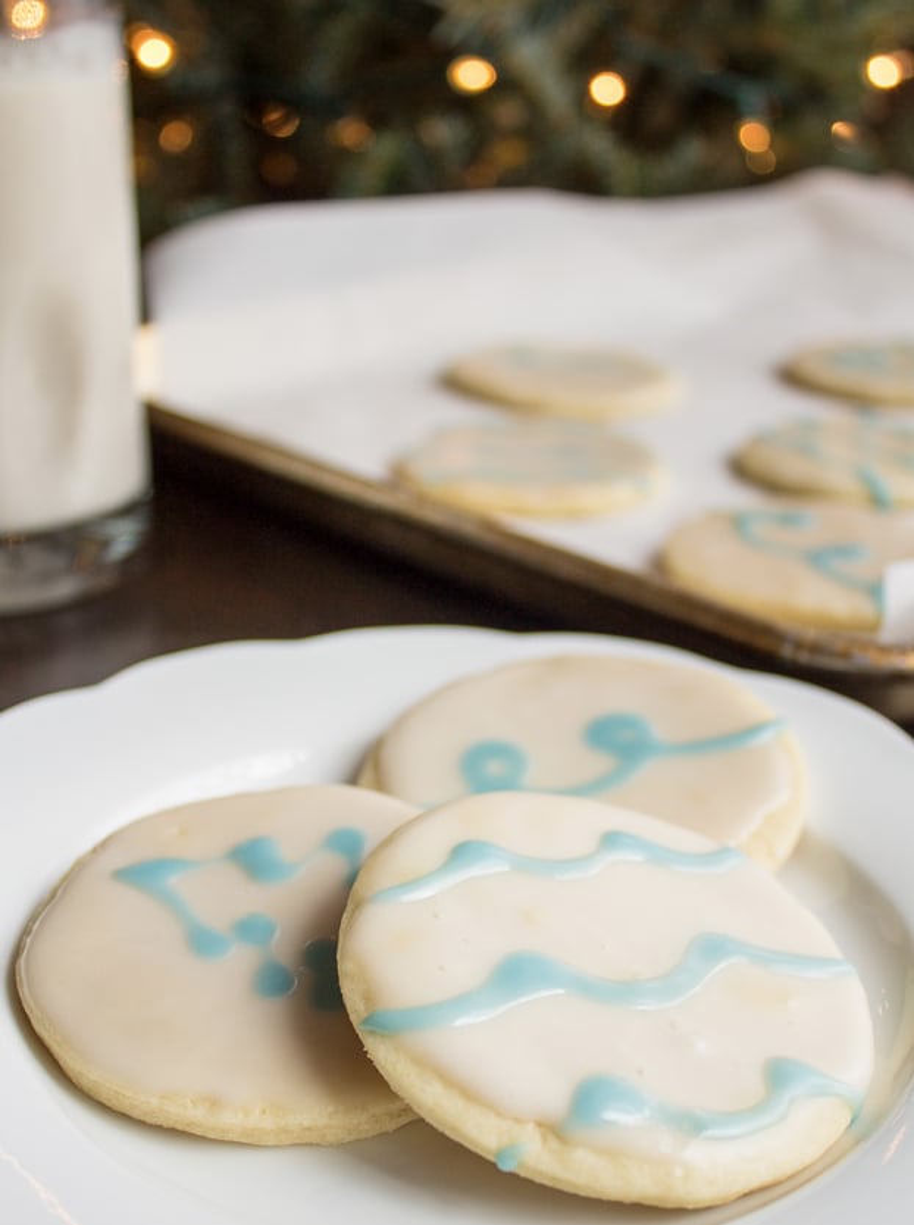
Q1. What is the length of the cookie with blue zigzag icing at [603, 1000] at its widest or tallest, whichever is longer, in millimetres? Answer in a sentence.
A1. End to end, the cookie with blue zigzag icing at [603, 1000] spans about 74 millimetres.

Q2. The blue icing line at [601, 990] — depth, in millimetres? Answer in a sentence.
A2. The blue icing line at [601, 990] sits 307 millimetres from the camera.

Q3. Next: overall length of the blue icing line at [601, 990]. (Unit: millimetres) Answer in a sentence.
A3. The length of the blue icing line at [601, 990] is about 66 millimetres.

